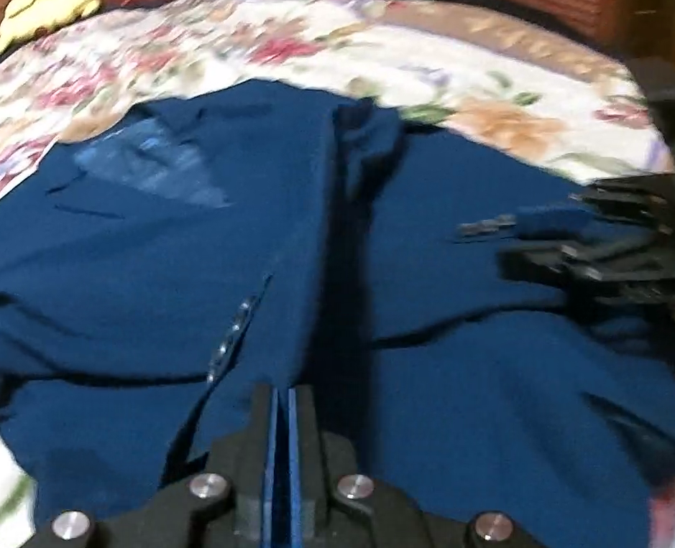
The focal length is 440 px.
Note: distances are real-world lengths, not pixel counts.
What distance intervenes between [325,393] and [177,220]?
213 millimetres

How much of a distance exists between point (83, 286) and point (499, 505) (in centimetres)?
27.8

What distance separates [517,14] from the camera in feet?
2.39

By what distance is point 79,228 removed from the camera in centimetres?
35.8

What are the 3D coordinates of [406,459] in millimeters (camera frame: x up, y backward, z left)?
(-83, -186, -33)

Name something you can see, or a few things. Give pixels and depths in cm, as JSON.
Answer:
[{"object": "navy blue suit jacket", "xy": [436, 324], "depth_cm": 23.9}, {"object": "floral cover", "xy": [221, 45], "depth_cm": 78.5}]

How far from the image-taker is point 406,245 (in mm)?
301

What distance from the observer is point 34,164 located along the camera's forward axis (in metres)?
0.48

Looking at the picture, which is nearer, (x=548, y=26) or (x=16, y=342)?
(x=16, y=342)

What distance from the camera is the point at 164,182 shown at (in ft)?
1.33

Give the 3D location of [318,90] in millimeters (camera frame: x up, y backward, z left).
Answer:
(220, -500, 19)

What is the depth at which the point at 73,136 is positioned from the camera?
498 millimetres

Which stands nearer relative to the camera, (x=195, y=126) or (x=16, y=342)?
(x=16, y=342)

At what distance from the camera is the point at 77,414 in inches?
8.51

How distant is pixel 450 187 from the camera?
364 millimetres

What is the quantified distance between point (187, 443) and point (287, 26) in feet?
2.90

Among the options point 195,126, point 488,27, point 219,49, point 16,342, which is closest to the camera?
point 16,342

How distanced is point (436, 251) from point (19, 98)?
1.03m
